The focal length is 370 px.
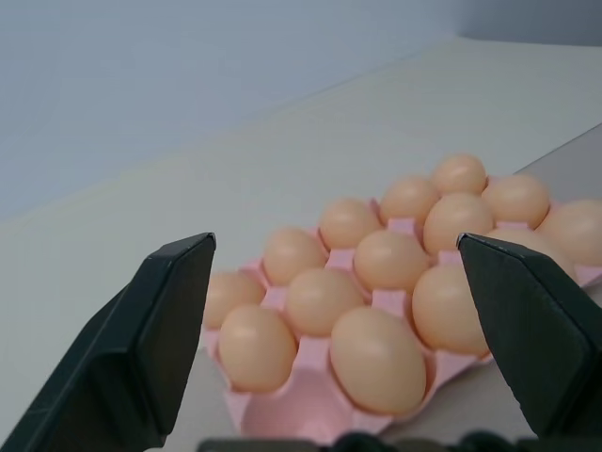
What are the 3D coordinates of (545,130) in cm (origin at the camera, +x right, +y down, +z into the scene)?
(24.8, -9.8, 37.1)

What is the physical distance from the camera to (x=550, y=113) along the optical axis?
1.310ft

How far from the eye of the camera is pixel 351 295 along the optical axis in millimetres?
196

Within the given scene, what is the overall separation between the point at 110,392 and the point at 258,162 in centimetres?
40.5

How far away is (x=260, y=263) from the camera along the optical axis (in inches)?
9.45

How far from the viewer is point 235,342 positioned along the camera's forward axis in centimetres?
18.2

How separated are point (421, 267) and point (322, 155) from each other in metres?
0.251

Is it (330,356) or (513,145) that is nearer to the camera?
(330,356)

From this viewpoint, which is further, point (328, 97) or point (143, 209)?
point (328, 97)

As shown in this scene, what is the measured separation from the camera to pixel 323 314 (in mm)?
188

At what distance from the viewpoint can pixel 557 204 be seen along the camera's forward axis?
0.219m

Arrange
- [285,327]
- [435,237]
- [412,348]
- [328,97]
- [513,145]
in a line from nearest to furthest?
[412,348] < [285,327] < [435,237] < [513,145] < [328,97]

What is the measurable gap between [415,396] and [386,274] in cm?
6.4

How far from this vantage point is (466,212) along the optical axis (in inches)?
8.64

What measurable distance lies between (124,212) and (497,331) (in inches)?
16.22

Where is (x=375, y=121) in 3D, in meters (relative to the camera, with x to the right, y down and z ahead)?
(0.097, -0.137, 0.479)

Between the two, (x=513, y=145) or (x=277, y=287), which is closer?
(x=277, y=287)

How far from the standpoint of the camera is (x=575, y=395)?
0.204 feet

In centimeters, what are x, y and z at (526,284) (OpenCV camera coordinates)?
(4.6, 1.2, 7.4)

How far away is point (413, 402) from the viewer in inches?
6.21

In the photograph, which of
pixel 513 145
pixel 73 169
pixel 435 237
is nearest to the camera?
pixel 435 237

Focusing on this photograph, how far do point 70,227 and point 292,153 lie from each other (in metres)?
0.267

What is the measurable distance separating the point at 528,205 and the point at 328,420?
17.0 centimetres
